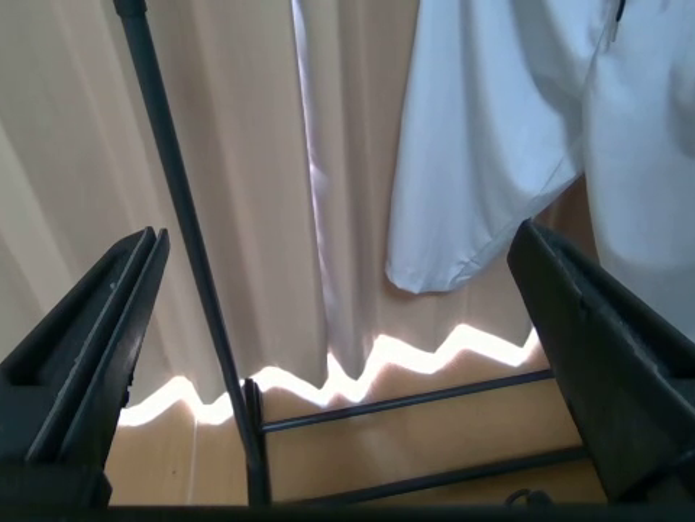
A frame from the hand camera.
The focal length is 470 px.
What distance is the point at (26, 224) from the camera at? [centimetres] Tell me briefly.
64.5 cm or so.
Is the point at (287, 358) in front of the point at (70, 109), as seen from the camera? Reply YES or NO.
NO
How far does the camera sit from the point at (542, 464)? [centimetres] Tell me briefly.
82.0 cm or so.
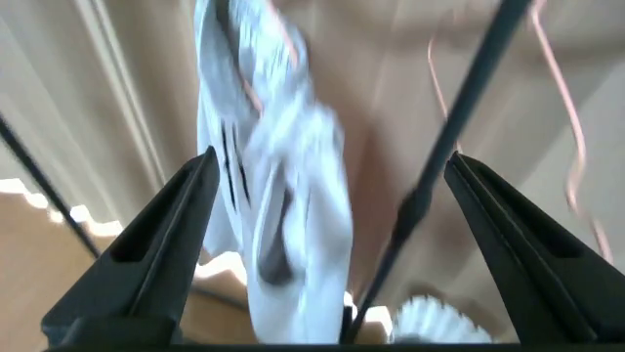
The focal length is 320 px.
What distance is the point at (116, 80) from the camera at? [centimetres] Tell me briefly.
58.9 cm or so.
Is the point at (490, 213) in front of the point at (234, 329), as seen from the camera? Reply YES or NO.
YES
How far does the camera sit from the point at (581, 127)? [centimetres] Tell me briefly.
46.8 cm or so.
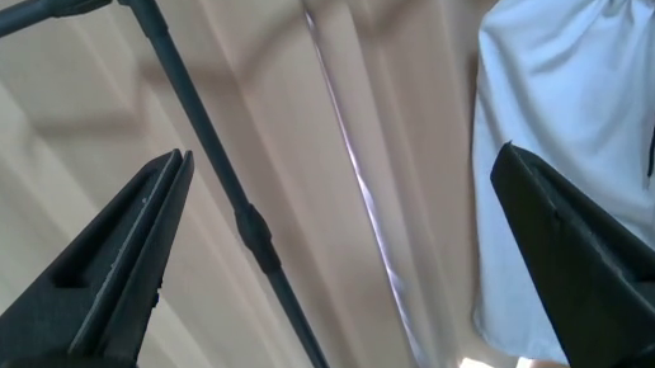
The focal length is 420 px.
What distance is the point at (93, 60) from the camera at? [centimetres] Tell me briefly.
49.9 cm or so.
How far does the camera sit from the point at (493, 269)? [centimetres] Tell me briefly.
78.6 cm or so.
